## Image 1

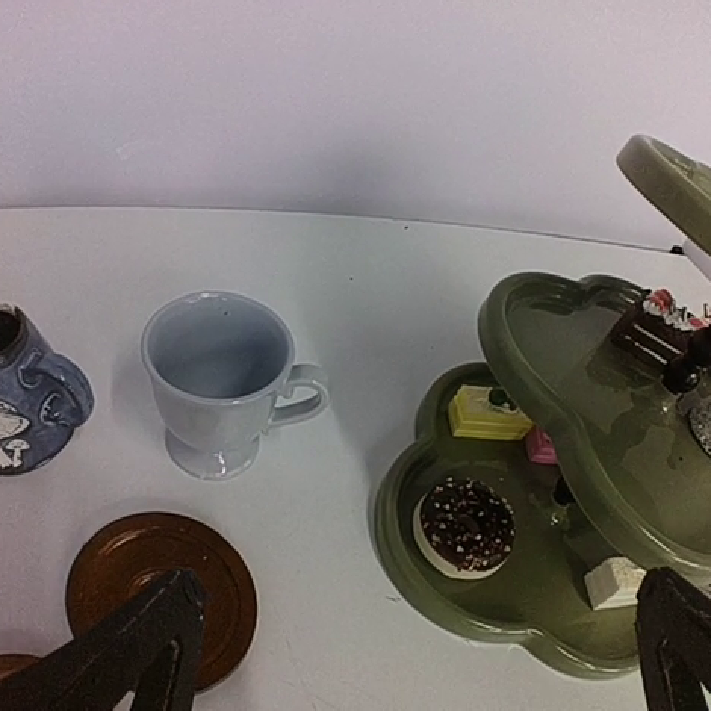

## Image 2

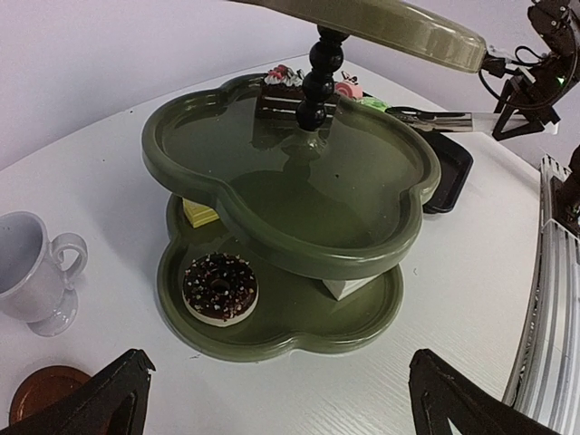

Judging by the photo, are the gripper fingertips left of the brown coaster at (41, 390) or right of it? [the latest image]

right

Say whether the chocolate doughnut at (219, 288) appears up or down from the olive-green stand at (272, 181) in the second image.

down

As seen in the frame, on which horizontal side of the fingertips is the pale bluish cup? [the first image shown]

left

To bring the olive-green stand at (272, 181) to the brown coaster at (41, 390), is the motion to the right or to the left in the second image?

left

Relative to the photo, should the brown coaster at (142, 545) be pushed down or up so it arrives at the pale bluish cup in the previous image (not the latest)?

up

